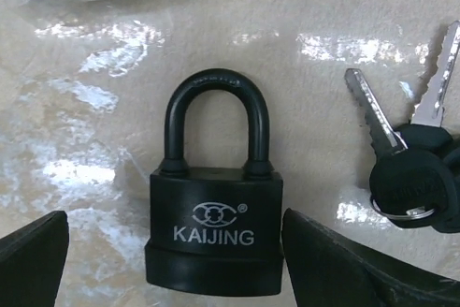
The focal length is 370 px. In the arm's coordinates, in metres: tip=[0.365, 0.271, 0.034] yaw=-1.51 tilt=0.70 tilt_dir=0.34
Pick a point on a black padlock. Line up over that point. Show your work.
Black padlock: at (217, 216)
Spot straight below the gripper: (174, 219)
Offset right in the picture ≈ 0.018 m
Offset up in the picture ≈ 0.004 m
Picture right, in the arm's axes = (cos(yaw), sin(yaw)) = (cos(-1.51), sin(-1.51)) = (0.061, -0.998)
Picture up, in the arm's axes = (-sin(yaw), cos(yaw)) = (0.998, 0.061)
Move = offset right × picture right + offset up × picture up = 0.018 × (0.061, -0.998) + 0.004 × (0.998, 0.061) = (0.005, -0.018) m
Goal = tip + move = (0.365, 0.271) + (0.005, -0.018) = (0.370, 0.253) m
Distance to move = √(0.005² + (-0.018)²) = 0.019 m
Lined up to begin with (within 0.02 m)? 0.019 < 0.02, so yes
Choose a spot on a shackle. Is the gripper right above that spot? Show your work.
Shackle: at (229, 80)
Spot straight below the gripper: (174, 219)
Offset right in the picture ≈ 0.020 m
Offset up in the picture ≈ 0.054 m
Picture right, in the arm's axes = (cos(yaw), sin(yaw)) = (cos(-1.51), sin(-1.51)) = (0.061, -0.998)
Picture up, in the arm's axes = (-sin(yaw), cos(yaw)) = (0.998, 0.061)
Move = offset right × picture right + offset up × picture up = 0.020 × (0.061, -0.998) + 0.054 × (0.998, 0.061) = (0.055, -0.017) m
Goal = tip + move = (0.365, 0.271) + (0.055, -0.017) = (0.420, 0.254) m
Distance to move = √(0.055² + (-0.017)²) = 0.058 m
Lined up (within 0.02 m)? 0.058 ≥ 0.02, so no
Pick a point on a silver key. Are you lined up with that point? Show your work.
Silver key: at (387, 141)
Spot straight below the gripper: (174, 219)
Offset right in the picture ≈ 0.079 m
Offset up in the picture ≈ 0.032 m
Picture right, in the arm's axes = (cos(yaw), sin(yaw)) = (cos(-1.51), sin(-1.51)) = (0.061, -0.998)
Picture up, in the arm's axes = (-sin(yaw), cos(yaw)) = (0.998, 0.061)
Move = offset right × picture right + offset up × picture up = 0.079 × (0.061, -0.998) + 0.032 × (0.998, 0.061) = (0.037, -0.077) m
Goal = tip + move = (0.365, 0.271) + (0.037, -0.077) = (0.402, 0.194) m
Distance to move = √(0.037² + (-0.077)²) = 0.085 m
Lined up (within 0.02 m)? 0.085 ≥ 0.02, so no
